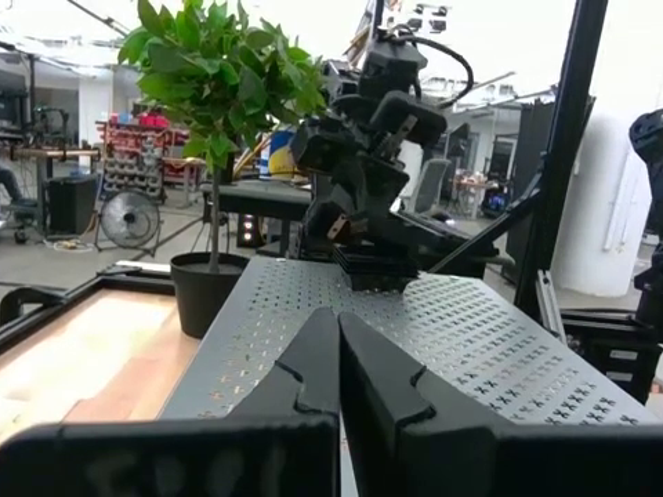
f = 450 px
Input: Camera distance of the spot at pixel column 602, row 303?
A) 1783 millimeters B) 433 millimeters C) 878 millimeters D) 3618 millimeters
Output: D) 3618 millimeters
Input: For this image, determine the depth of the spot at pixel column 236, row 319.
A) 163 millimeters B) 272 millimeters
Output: B) 272 millimeters
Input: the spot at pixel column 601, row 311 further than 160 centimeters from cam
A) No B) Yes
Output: A) No
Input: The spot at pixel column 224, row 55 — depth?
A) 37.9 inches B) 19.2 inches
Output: B) 19.2 inches
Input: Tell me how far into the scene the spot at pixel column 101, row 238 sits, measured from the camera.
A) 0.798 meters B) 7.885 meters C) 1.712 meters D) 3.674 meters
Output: D) 3.674 meters
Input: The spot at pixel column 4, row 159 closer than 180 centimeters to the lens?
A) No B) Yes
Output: A) No
